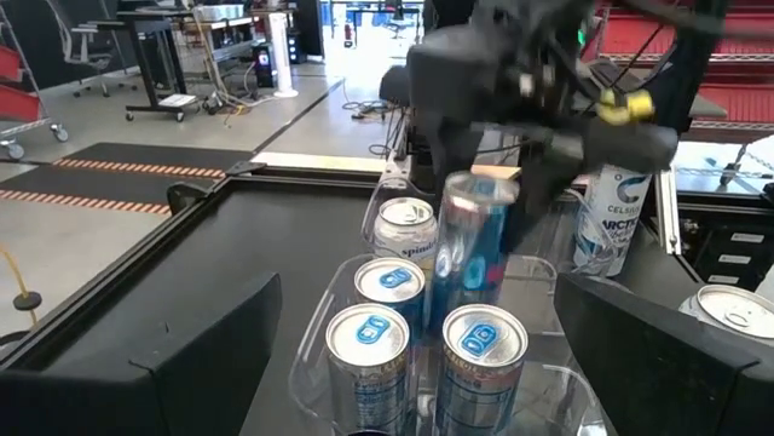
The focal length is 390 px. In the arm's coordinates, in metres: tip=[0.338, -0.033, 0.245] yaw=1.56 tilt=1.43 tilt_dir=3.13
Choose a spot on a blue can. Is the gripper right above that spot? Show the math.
Blue can: pixel (472, 247)
Spot straight below the gripper: below the image
Error right in the image ≈ 0.044 m
Error up in the image ≈ 0.132 m
Image right, in the arm's axes = (cos(yaw), sin(yaw)) = (cos(1.56), sin(1.56)) = (0.011, 1.000)
Image up, in the arm's axes = (-sin(yaw), cos(yaw)) = (-1.000, 0.011)
Move = error right × image right + error up × image up = 0.044 × (0.011, 1.000) + 0.132 × (-1.000, 0.011) = (-0.132, 0.045) m
Goal = tip + move = (0.338, -0.033) + (-0.132, 0.045) = (0.206, 0.012) m
Length of the move = √((-0.132)² + 0.045²) = 0.139 m
Lined up (within 0.02 m)? 0.139 ≥ 0.02, so no
